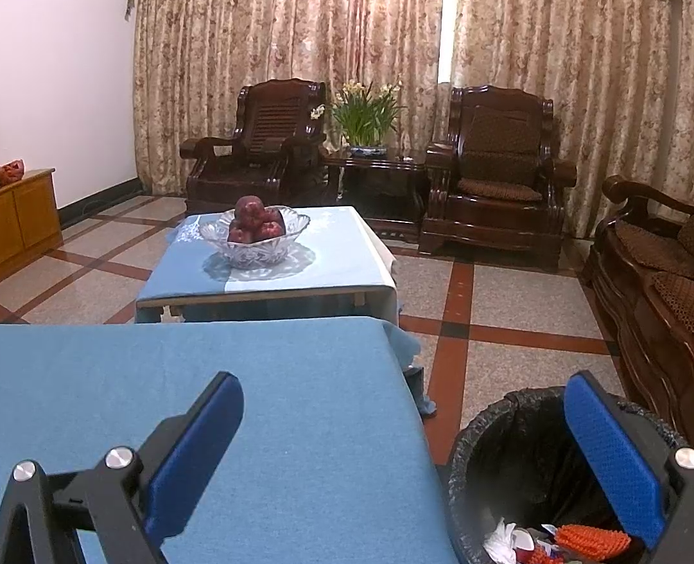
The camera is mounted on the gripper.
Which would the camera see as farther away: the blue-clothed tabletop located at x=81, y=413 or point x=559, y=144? Point x=559, y=144
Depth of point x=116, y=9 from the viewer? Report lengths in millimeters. 2675 mm
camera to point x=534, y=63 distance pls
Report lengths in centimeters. 217.9 cm
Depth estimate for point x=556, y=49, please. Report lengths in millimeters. 2089 mm
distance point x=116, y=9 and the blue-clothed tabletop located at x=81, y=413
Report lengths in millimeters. 4055 mm
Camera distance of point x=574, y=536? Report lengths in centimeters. 40.0 cm
